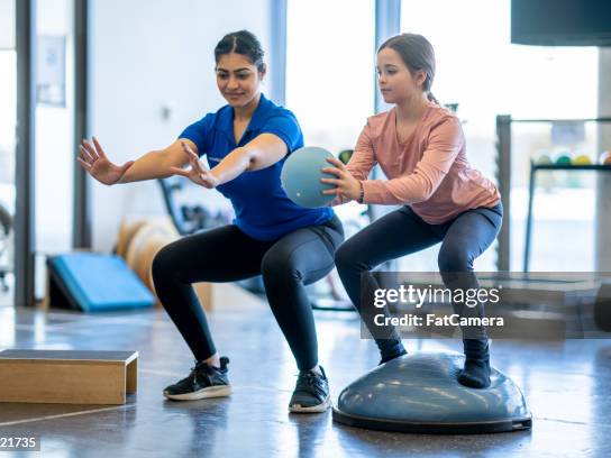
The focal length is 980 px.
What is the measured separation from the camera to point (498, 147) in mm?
5801

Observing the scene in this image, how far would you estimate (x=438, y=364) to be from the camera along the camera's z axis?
10.1ft

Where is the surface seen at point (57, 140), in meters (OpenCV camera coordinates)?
(-1.79, -0.64, 7.11)

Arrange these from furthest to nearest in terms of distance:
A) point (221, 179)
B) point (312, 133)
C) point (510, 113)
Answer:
point (312, 133)
point (510, 113)
point (221, 179)

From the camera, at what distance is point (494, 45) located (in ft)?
22.6

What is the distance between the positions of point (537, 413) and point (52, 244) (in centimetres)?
467

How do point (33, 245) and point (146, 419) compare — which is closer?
point (146, 419)

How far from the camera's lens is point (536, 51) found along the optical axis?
6718 millimetres

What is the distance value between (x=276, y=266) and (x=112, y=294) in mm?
3740

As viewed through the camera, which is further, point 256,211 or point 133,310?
point 133,310

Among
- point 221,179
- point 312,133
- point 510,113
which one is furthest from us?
point 312,133

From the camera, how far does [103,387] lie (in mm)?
3400

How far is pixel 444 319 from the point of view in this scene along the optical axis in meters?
3.28

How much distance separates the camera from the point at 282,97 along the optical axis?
26.3 ft

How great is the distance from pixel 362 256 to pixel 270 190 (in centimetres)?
40

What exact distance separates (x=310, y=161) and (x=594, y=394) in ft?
5.31

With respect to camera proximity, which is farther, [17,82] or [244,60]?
[17,82]

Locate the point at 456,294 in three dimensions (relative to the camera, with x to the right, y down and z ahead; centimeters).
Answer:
(45, 20, 293)

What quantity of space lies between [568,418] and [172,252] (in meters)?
1.45

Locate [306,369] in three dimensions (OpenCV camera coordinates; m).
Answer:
(0.00, 0.47, 3.32)

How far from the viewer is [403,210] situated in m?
3.31

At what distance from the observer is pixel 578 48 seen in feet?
20.5

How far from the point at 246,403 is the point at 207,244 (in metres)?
0.58
